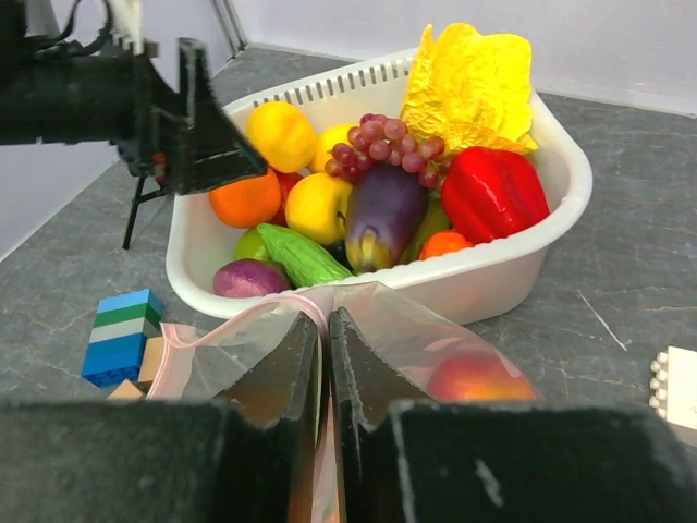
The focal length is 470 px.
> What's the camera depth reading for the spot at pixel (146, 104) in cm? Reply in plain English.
The depth is 30.5 centimeters.
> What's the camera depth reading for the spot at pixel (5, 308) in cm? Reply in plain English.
The depth is 59.9 centimeters.
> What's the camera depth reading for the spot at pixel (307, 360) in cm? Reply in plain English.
The depth is 9.7 centimeters.
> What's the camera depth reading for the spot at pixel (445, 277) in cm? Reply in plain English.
The depth is 32.5 centimeters.
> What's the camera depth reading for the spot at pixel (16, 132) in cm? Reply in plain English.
The depth is 27.4 centimeters.
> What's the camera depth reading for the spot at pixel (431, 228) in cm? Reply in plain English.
The depth is 45.1 centimeters.
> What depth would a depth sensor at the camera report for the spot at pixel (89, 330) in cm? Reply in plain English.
It's roughly 54.7 centimeters from the lens.
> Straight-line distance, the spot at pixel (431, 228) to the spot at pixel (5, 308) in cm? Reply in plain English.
About 56.0 centimeters, straight-line.
